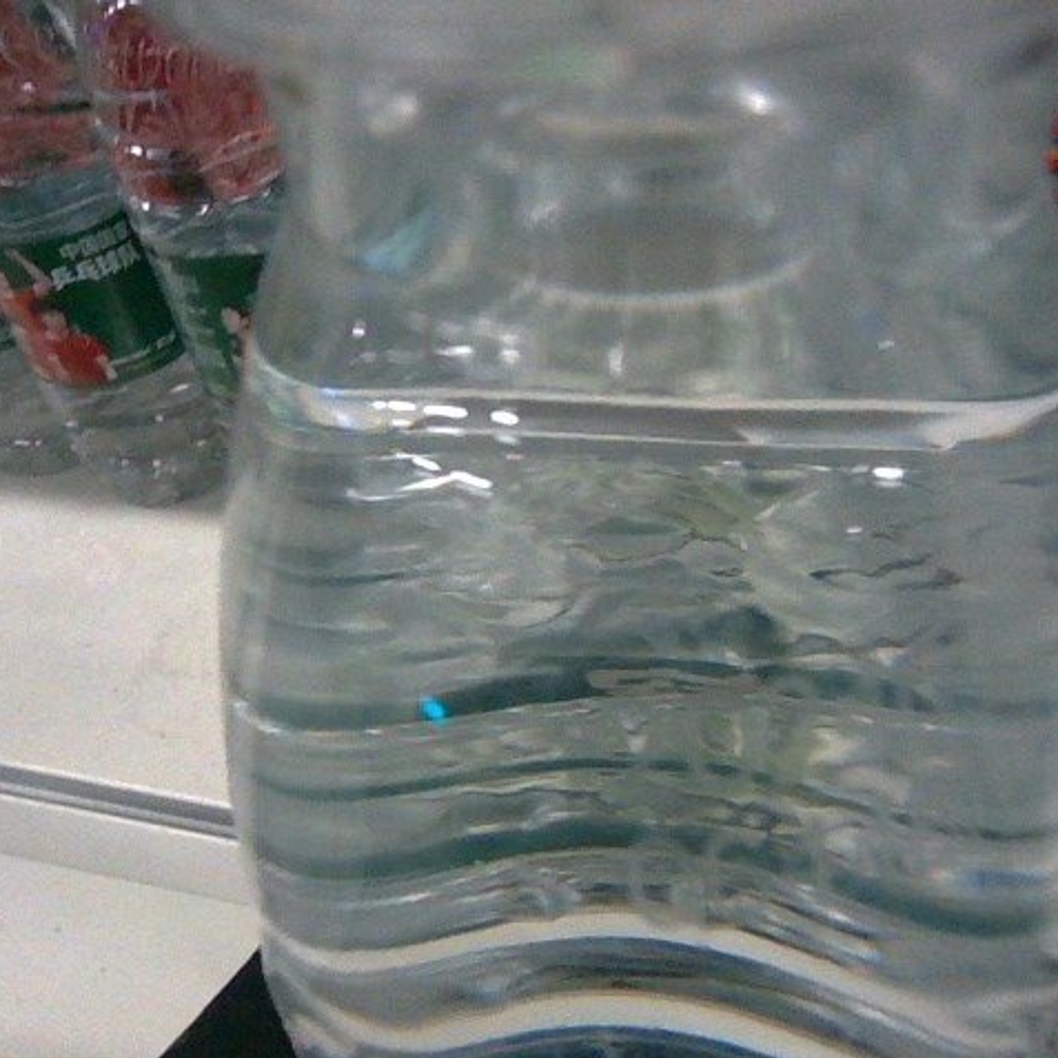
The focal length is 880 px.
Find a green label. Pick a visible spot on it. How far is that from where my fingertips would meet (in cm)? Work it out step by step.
Where the fingertips would meet: pixel (619, 749), depth ≈ 10.1 cm
Green label: pixel (80, 298), depth ≈ 28.1 cm
Ahead = object depth − fingertip depth = 28.1 − 10.1 = 18.0 cm
Right of the fingertips ≈ -15.7 cm
Down from the fingertips ≈ -10.4 cm
Straight-line distance = √(ahead² + right² + down²) = √(18.0² + (-15.7)² + (-10.4)²) = 26.1 cm
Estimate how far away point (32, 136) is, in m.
0.249
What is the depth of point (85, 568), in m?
0.329
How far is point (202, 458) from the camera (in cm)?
34.1
